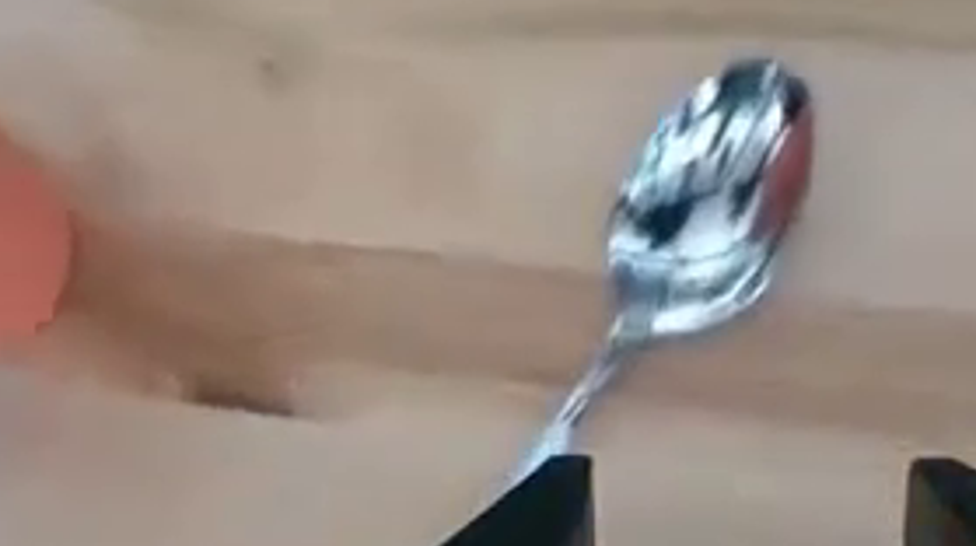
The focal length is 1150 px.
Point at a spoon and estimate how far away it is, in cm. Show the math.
Pixel: (722, 169)
Edges: (611, 258), (745, 312)
Apparent span = √((745 - 611)² + (312 - 258)²) = 144 px
Physical span ≈ 3.4 cm
Distance = focal length × physical span / apparent span = 1150 × 3.4 / 144 = 27.2 cm
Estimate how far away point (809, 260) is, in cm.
26.7
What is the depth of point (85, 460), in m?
0.276
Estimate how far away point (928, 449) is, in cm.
25.6
